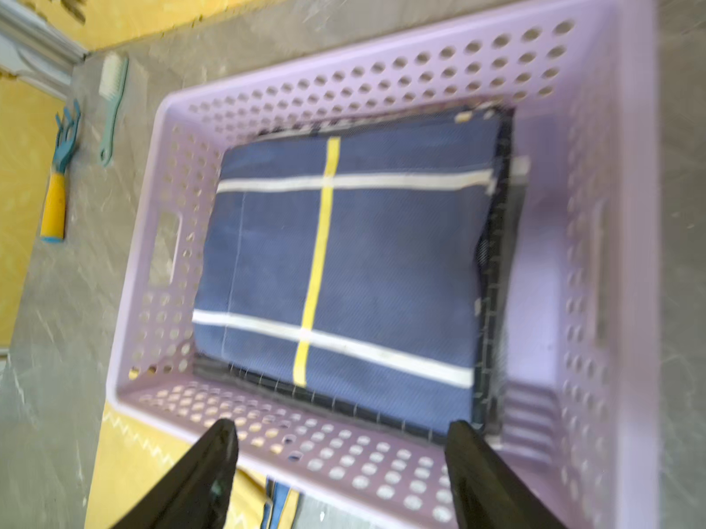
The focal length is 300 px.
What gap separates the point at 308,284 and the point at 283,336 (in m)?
0.040

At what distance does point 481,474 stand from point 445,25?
0.207 metres

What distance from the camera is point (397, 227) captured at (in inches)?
7.65

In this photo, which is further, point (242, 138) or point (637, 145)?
point (242, 138)

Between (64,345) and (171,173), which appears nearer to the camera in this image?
(171,173)

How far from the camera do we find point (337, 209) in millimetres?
214

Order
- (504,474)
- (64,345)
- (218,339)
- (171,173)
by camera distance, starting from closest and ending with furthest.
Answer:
(504,474)
(218,339)
(171,173)
(64,345)

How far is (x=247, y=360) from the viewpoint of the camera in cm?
22.1

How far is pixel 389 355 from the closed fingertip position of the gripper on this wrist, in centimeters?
8.9

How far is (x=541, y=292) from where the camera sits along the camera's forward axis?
0.704ft

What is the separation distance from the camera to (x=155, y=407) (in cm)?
22.6

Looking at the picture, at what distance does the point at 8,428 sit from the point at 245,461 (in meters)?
0.529

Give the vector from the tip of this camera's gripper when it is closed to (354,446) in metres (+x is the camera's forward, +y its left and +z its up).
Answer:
(0.107, -0.006, -0.064)

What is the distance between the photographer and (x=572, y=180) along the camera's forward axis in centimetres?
20.0

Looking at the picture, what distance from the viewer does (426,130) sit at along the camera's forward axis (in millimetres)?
199

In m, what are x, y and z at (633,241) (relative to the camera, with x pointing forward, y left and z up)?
(0.134, -0.117, 0.009)

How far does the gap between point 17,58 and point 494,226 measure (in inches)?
31.20

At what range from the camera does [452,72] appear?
201mm

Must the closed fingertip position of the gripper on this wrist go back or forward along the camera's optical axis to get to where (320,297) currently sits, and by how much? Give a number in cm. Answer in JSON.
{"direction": "forward", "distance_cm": 11.2}

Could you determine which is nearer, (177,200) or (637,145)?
(637,145)

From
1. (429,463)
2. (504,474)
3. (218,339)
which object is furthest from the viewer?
(218,339)

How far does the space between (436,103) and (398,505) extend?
243mm

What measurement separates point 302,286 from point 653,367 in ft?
0.587

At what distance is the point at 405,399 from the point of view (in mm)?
173

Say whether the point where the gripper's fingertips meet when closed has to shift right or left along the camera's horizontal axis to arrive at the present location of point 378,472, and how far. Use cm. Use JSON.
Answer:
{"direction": "right", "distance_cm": 2.1}

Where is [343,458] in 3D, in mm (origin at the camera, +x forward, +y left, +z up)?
(188, 7, -115)

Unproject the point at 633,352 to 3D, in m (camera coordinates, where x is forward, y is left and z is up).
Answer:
(0.129, -0.113, -0.034)
